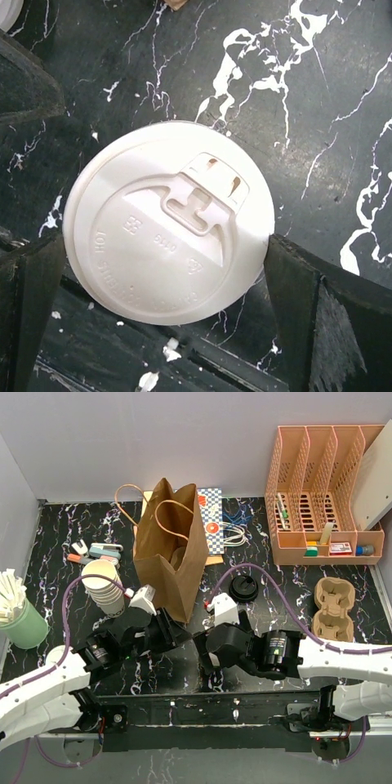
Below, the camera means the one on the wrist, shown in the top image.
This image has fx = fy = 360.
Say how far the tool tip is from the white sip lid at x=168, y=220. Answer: 1.1 cm
